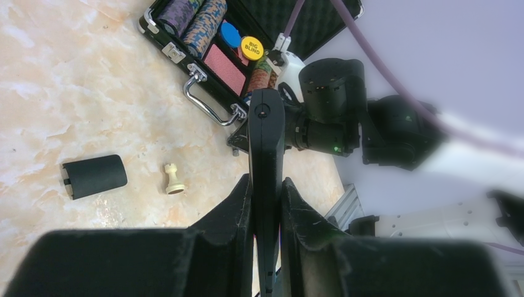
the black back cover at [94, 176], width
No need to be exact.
approx. 38 millimeters
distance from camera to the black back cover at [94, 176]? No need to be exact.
approx. 284 millimeters
